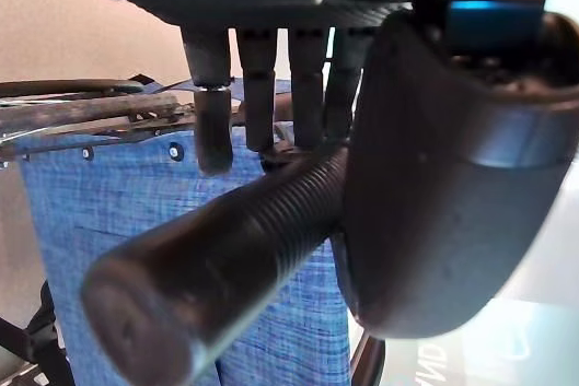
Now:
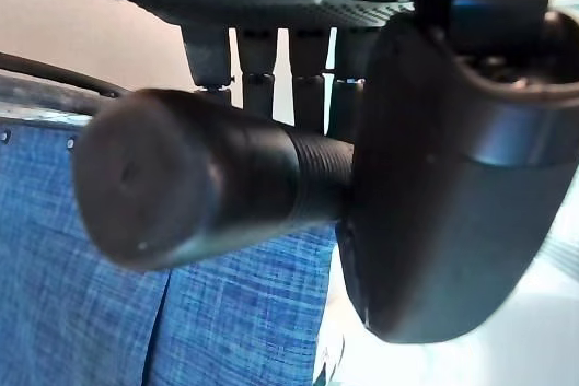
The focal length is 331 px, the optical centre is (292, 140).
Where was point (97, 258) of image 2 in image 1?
hidden
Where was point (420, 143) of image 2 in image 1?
on the gripper
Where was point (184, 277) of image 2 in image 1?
hidden
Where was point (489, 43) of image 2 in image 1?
on the gripper
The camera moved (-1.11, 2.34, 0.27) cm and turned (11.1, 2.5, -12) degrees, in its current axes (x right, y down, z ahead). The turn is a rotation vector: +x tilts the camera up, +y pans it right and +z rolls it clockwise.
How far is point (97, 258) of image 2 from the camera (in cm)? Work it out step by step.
Same point in image 1: hidden, so can't triangulate
Depth ≈ 24.1 cm
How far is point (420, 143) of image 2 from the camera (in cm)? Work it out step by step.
Same point in image 1: it moves with the camera, so can't triangulate
Depth ≈ 5.2 cm
